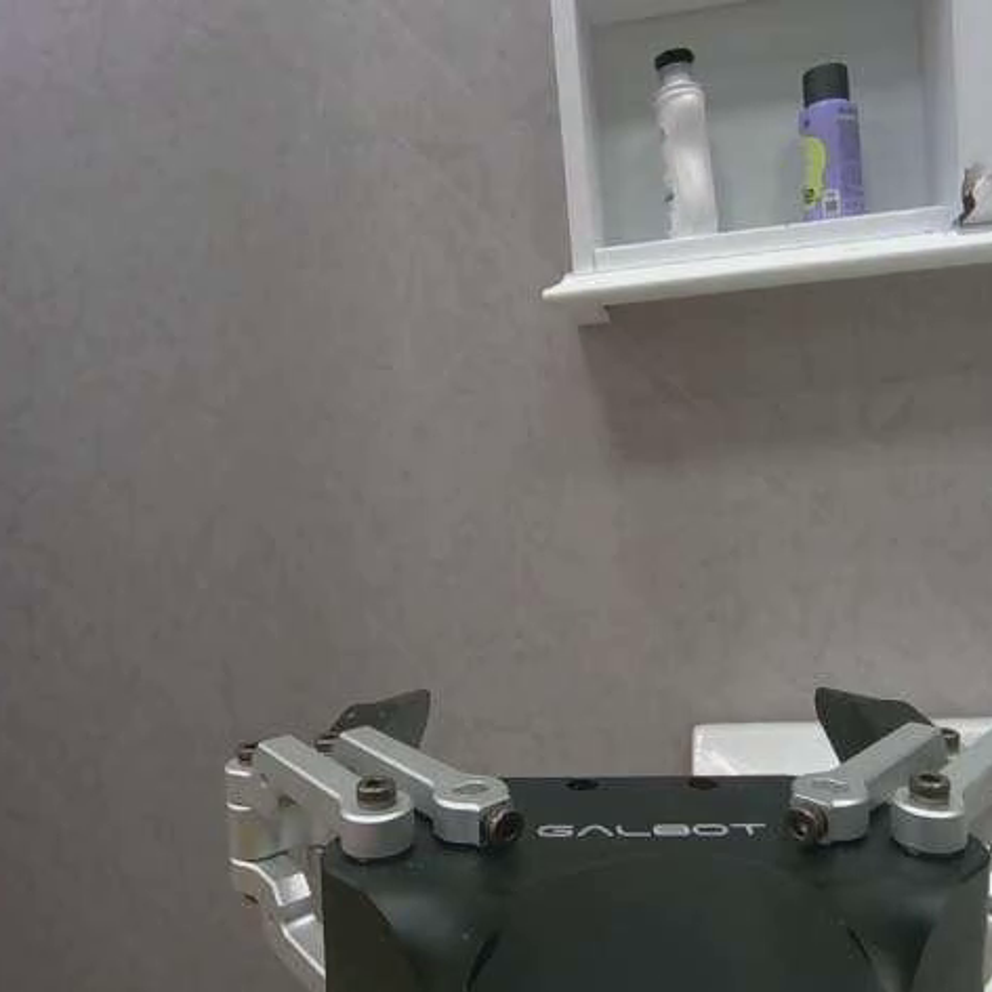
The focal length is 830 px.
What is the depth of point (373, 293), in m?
0.764
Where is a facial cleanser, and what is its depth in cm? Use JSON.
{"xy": [688, 146], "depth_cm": 62.6}
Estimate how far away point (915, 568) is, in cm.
70.0
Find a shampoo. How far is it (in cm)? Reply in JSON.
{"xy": [829, 141], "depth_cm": 61.0}
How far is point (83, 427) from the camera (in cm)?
83.6
